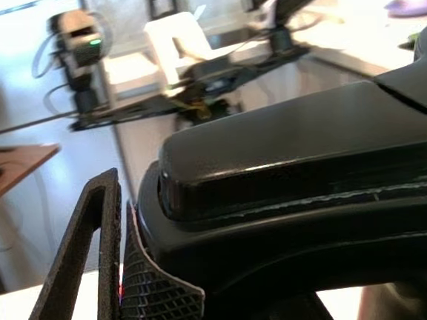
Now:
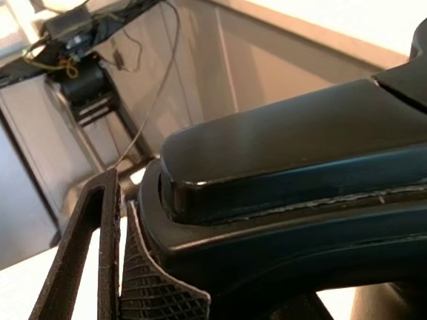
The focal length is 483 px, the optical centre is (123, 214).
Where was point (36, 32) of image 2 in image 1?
[177, 75]
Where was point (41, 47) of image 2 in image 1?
[182, 87]
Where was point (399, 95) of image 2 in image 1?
on the gripper
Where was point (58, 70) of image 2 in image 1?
[191, 110]
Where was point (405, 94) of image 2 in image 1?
on the gripper
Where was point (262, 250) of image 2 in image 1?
on the gripper
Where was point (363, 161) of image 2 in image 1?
on the gripper
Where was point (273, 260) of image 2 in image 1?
on the gripper
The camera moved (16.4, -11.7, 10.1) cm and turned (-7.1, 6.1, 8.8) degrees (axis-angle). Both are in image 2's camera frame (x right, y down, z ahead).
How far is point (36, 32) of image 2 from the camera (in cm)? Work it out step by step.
Same point in image 1: (177, 75)
Lens distortion: small
Without the rotation = (177, 75) rotated by (7.1, -6.1, -8.8) degrees = (99, 5)
Parallax in x = 99 - 36 = 63 px
Pixels from centre = 99 - 123 = -24 px
Depth = (focal length × move right - pixels from centre × move ahead) / parallax = (483 × 16.4 - (-24) × 10.1) / 63 = (7921.2 - (-242.4)) / 63 = 8163.6 / 63 = 129.6 cm
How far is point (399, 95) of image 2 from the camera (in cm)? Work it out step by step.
Same point in image 1: it moves with the camera, so can't triangulate
Estimated depth ≈ 7.8 cm
